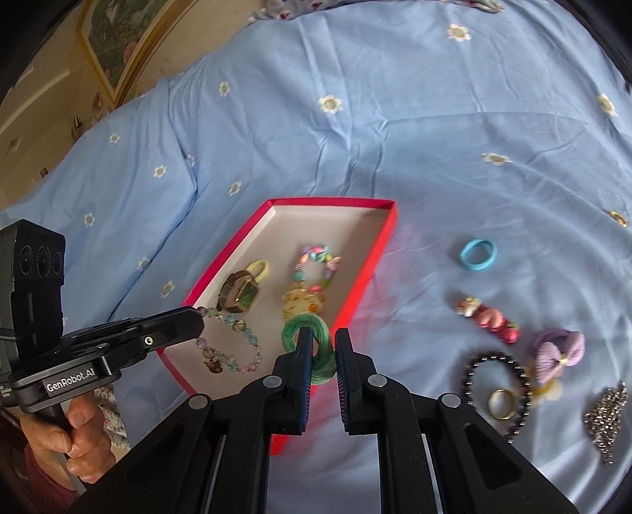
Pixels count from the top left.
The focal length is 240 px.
The spot at pixel column 187, row 334 is at a depth of 13.7 cm.
The spot at pixel column 431, row 184 appears at a camera distance of 27.7 cm.
Between the spot at pixel column 194, row 152 and the spot at pixel column 192, row 296, the nearer to the camera turns out to be the spot at pixel column 192, row 296.
Between the spot at pixel column 190, row 181 and the spot at pixel column 248, row 121, the nearer to the camera turns out to be the spot at pixel column 248, row 121.
The camera depth at the spot at pixel column 172, row 186 is 65.4 cm.
